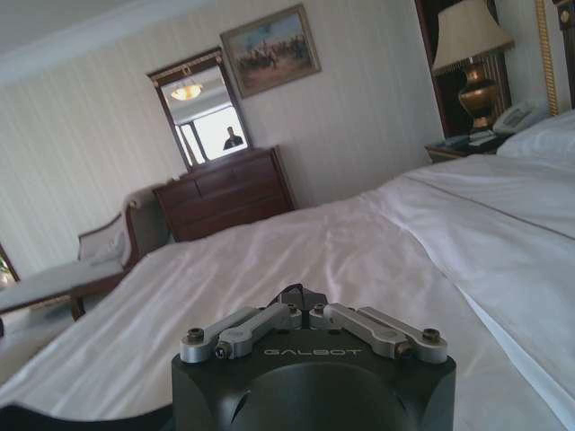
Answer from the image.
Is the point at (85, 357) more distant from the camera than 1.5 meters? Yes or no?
No.
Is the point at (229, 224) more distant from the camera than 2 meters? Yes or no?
Yes.
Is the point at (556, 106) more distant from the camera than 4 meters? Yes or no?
No.
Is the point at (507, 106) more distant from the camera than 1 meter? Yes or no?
Yes.
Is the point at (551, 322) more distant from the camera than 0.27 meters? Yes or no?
Yes.
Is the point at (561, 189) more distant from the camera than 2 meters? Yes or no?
No.
